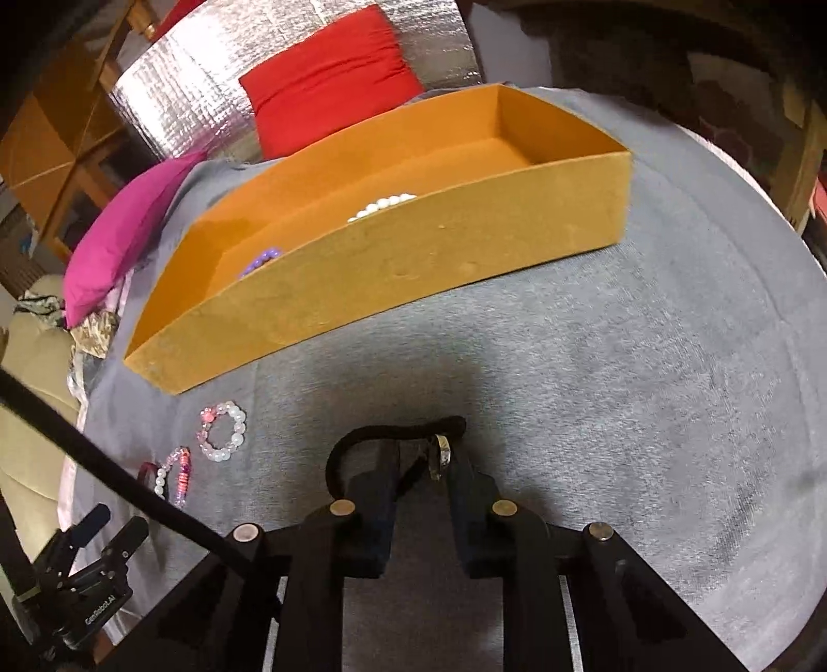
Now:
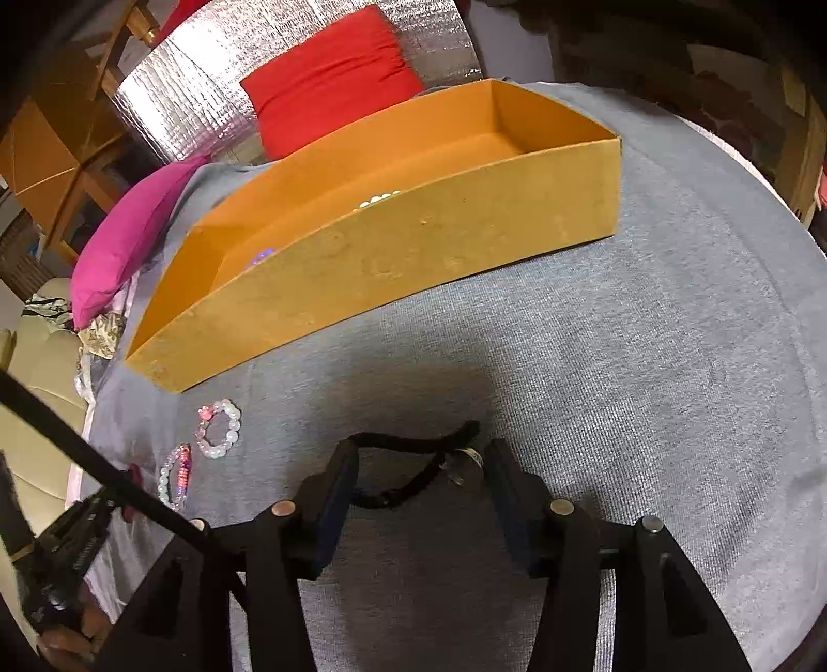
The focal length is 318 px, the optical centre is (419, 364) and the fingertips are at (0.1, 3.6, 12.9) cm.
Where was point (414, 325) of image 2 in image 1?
[427, 328]
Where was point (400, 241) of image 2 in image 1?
[417, 244]
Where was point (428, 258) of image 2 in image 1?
[443, 261]
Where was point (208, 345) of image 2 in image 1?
[212, 345]
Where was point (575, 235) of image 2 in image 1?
[583, 243]
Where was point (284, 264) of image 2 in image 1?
[296, 264]
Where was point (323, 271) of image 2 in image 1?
[337, 272]
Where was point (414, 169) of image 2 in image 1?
[420, 172]
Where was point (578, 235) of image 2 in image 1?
[585, 243]
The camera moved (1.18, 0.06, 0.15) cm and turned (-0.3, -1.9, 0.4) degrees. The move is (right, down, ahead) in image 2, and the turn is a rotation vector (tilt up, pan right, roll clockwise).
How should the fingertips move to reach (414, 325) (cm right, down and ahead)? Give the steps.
In image 1: (427, 328)
Lens distortion: small
With the camera's turn undone = (427, 328) rotated by (0.3, 1.9, -0.4) degrees = (437, 326)
Shift in x = 437 - 414 = 23 px
Pixels from centre = 437 - 419 = 18 px
Depth = (focal length · move right - pixels from centre · move ahead) / shift = (318 · 1.18 - 18 · 0.15) / 23 = (375.24 - 2.7) / 23 = 372.54 / 23 = 16.2 cm
Right of the camera = (x - centre x) · depth / focal length = (414 - 419) · 16.2 / 318 = -0.3 cm
Down from the camera = (y - centre y) · depth / focal length = (325 - 364) · 16.2 / 318 = -2.0 cm
Offset = (right, down, depth) - fingertips = (-0.3, -2.0, 16.2) - (0.1, 3.6, 12.9) = (-0.4, -5.6, 3.3) cm
Between the fingers? no
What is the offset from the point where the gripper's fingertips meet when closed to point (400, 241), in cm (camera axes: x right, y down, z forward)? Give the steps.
In image 1: (417, 244)
Lens distortion: small
With the camera's turn undone = (417, 244) rotated by (0.3, 1.9, -0.4) degrees = (427, 242)
Shift in x = 427 - 400 = 27 px
Pixels from centre = 427 - 419 = 8 px
Depth = (focal length · move right - pixels from centre · move ahead) / shift = (318 · 1.18 - 8 · 0.15) / 27 = (375.24 - 1.2) / 27 = 374.04 / 27 = 13.9 cm
Right of the camera ≈ -0.9 cm
Down from the camera ≈ -5.7 cm
Offset = (right, down, depth) - fingertips = (-0.9, -5.7, 13.9) - (0.1, 3.6, 12.9) = (-1.0, -9.3, 1.0) cm
Between the fingers? no
